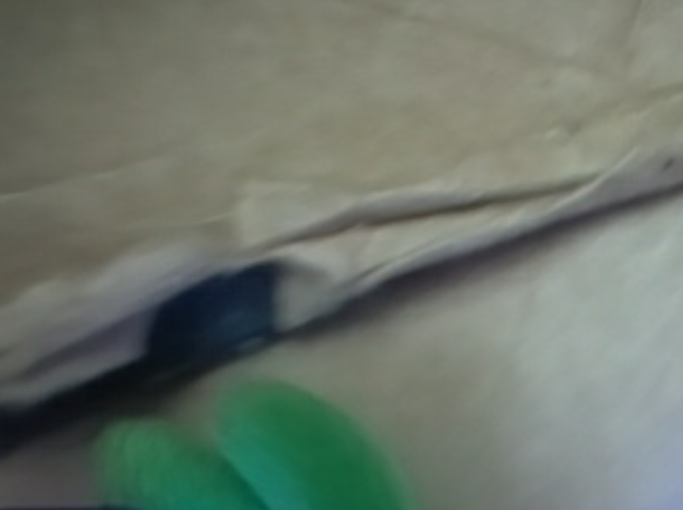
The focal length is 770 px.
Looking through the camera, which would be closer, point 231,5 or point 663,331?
point 663,331

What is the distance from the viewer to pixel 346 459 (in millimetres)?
70

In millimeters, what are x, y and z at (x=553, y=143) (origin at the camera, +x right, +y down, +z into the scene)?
(19, -10, 67)

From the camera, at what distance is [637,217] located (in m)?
0.069

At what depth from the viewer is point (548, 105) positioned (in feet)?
0.237

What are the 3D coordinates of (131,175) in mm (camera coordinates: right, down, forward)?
(-21, -8, 79)

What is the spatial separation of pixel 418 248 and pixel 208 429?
1.10 inches

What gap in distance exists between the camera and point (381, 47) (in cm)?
8.0

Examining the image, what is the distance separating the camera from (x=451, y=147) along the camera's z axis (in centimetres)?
7.3

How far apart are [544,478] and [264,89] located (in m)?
0.047

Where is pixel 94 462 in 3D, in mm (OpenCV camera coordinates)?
(-24, 20, 78)

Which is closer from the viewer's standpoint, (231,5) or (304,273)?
(304,273)

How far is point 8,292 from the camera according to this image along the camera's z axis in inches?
2.27

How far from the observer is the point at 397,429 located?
7.0 centimetres

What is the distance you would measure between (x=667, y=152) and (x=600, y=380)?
0.82 inches

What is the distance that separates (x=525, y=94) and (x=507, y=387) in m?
0.028

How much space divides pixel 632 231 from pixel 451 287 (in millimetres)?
18

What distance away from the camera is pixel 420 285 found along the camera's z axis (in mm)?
73

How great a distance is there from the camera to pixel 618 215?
0.069m
